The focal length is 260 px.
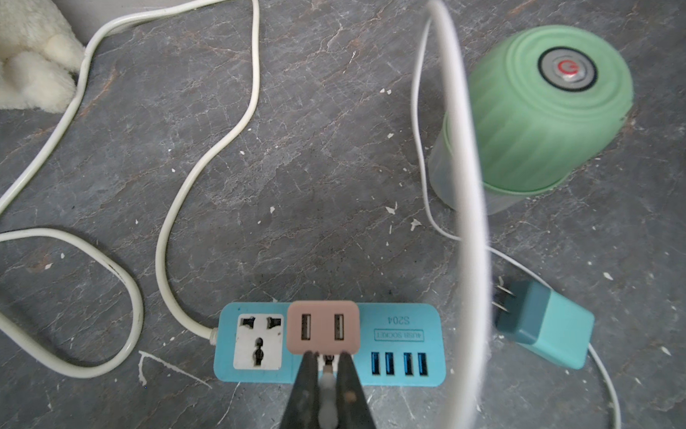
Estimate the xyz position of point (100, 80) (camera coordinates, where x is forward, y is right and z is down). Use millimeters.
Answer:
(291, -287, -147)

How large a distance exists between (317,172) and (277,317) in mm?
130

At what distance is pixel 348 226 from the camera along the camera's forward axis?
233 mm

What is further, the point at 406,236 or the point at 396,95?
the point at 396,95

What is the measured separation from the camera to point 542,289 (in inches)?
7.58

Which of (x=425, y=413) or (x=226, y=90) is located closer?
(x=425, y=413)

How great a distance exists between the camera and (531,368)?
198 millimetres

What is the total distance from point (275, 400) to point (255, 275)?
0.091m

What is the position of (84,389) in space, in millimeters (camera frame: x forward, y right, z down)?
(192, -206, 130)

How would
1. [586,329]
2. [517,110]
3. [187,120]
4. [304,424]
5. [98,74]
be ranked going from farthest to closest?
[98,74] → [187,120] → [586,329] → [517,110] → [304,424]

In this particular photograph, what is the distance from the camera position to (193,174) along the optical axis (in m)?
0.246

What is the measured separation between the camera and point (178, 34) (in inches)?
12.34

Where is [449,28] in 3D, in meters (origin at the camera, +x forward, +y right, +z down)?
(0.287, 0.115, -0.189)

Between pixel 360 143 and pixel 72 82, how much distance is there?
32.2cm

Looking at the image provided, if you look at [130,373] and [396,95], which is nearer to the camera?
[130,373]

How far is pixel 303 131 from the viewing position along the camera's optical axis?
10.48 inches

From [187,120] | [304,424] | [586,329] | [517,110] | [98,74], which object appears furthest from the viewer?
[98,74]

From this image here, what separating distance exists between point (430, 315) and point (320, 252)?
0.099 metres

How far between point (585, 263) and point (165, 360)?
354 millimetres

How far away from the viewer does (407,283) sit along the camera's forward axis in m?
0.217

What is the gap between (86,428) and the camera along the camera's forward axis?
0.603ft

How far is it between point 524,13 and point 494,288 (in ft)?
1.016

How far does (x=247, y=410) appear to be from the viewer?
188 mm
